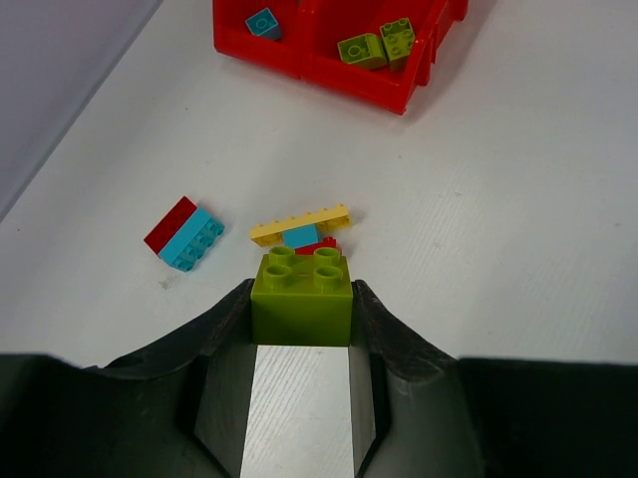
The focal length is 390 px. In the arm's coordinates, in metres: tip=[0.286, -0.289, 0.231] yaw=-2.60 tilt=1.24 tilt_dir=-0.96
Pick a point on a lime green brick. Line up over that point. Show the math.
Lime green brick: at (302, 293)
Spot straight below the gripper: (300, 289)
Error right in the image ≈ 0.008 m
Error up in the image ≈ -0.008 m
Image right, in the arm's axes = (cos(yaw), sin(yaw)) = (cos(-2.60), sin(-2.60)) = (-0.857, -0.516)
Image up, in the arm's axes = (-sin(yaw), cos(yaw)) = (0.516, -0.857)
Move = error right * image right + error up * image up = 0.008 * (-0.857, -0.516) + (-0.008) * (0.516, -0.857) = (-0.011, 0.003) m
New position = tip + move = (0.286, -0.289) + (-0.011, 0.003) = (0.275, -0.286) m
Distance to move = sqrt((-0.011)^2 + 0.003^2) = 0.011 m
Lined up before moving (within 0.02 m)? 0.011 < 0.02, so yes
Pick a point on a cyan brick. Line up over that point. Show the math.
Cyan brick: at (195, 236)
Spot straight below the gripper: (300, 289)
Error right in the image ≈ -0.154 m
Error up in the image ≈ 0.103 m
Image right, in the arm's axes = (cos(yaw), sin(yaw)) = (cos(-2.60), sin(-2.60)) = (-0.857, -0.516)
Image up, in the arm's axes = (-sin(yaw), cos(yaw)) = (0.516, -0.857)
Move = error right * image right + error up * image up = -0.154 * (-0.857, -0.516) + 0.103 * (0.516, -0.857) = (0.185, -0.009) m
New position = tip + move = (0.286, -0.289) + (0.185, -0.009) = (0.471, -0.298) m
Distance to move = sqrt(0.185^2 + (-0.009)^2) = 0.185 m
Lined up before moving (within 0.02 m)? 0.185 >= 0.02, so no
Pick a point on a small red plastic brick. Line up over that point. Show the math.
Small red plastic brick: at (158, 238)
Spot straight below the gripper: (300, 289)
Error right in the image ≈ -0.201 m
Error up in the image ≈ 0.107 m
Image right, in the arm's axes = (cos(yaw), sin(yaw)) = (cos(-2.60), sin(-2.60)) = (-0.857, -0.516)
Image up, in the arm's axes = (-sin(yaw), cos(yaw)) = (0.516, -0.857)
Move = error right * image right + error up * image up = -0.201 * (-0.857, -0.516) + 0.107 * (0.516, -0.857) = (0.227, 0.012) m
New position = tip + move = (0.286, -0.289) + (0.227, 0.012) = (0.513, -0.277) m
Distance to move = sqrt(0.227^2 + 0.012^2) = 0.227 m
Lined up before moving (within 0.02 m)? 0.227 >= 0.02, so no
